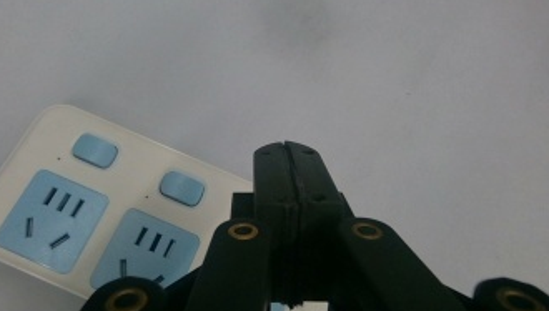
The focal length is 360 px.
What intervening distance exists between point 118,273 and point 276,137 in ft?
0.350

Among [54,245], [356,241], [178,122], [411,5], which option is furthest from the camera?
[411,5]

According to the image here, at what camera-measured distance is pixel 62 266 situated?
137 millimetres

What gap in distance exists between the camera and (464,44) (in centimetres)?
25.2

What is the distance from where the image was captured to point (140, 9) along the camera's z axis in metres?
0.215

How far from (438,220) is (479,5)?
16.5cm

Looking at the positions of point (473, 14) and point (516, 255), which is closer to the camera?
point (516, 255)

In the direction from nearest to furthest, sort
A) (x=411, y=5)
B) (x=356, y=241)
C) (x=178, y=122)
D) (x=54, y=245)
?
(x=356, y=241)
(x=54, y=245)
(x=178, y=122)
(x=411, y=5)

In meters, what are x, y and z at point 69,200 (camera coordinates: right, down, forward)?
(-0.086, 0.019, 0.146)

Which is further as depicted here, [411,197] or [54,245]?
[411,197]

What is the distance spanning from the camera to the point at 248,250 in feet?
0.220

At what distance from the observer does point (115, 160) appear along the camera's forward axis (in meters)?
0.154

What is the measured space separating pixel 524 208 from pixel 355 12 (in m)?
0.158

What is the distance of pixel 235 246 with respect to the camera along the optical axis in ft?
0.223

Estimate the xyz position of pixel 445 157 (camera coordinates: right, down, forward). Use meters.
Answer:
(0.100, 0.001, 0.220)

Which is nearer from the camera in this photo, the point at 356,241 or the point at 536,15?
the point at 356,241

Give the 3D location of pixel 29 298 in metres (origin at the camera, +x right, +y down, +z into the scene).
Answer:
(-0.112, 0.065, 0.157)

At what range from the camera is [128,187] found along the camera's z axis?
5.98 inches

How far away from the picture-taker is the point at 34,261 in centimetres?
13.6

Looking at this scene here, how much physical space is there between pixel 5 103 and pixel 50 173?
6.9 cm

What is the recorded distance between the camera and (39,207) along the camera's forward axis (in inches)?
5.61

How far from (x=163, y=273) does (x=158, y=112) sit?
0.091m

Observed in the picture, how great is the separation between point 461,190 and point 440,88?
66mm
